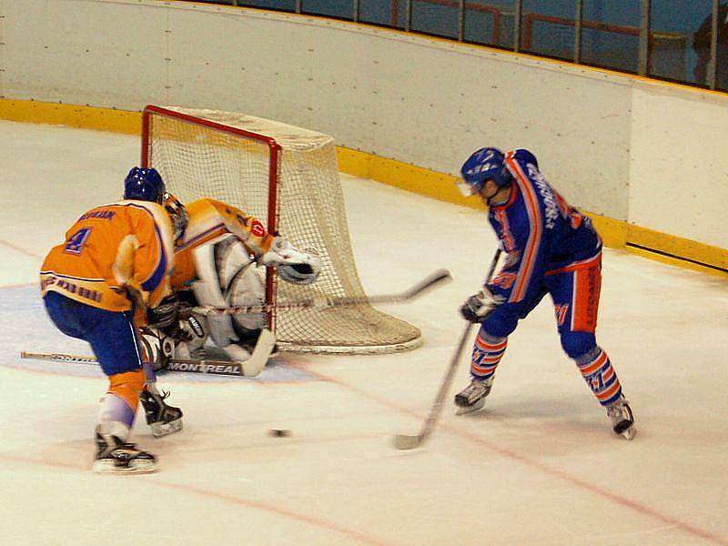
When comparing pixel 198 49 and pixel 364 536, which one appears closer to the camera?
pixel 364 536

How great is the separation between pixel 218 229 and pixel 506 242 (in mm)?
1613

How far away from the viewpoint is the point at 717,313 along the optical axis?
13.9 metres

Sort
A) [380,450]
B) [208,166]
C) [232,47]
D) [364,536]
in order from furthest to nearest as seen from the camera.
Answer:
1. [232,47]
2. [208,166]
3. [380,450]
4. [364,536]

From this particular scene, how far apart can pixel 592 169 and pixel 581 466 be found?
7319 mm

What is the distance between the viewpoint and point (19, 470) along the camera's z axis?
364 inches

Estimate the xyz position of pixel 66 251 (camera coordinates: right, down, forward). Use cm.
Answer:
(-100, -7, 920)

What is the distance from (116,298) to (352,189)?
10533mm

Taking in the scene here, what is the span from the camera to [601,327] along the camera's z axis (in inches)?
524

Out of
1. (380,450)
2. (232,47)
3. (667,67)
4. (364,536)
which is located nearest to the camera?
(364,536)

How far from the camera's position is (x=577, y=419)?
10656 millimetres

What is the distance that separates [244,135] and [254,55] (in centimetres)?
948

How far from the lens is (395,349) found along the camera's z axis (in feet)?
40.5

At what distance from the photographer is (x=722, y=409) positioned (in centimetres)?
1095

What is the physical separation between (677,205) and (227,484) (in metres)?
7.05

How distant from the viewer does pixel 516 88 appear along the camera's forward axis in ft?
58.2

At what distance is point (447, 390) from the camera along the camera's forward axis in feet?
34.6

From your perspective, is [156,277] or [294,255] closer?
[156,277]

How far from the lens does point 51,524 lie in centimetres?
833

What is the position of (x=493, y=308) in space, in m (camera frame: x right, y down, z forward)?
(0.47, 0.13, 9.90)

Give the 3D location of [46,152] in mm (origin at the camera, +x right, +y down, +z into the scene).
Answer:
(-2493, -948, 21422)

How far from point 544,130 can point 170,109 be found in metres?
4.80

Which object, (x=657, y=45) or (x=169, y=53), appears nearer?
(x=657, y=45)
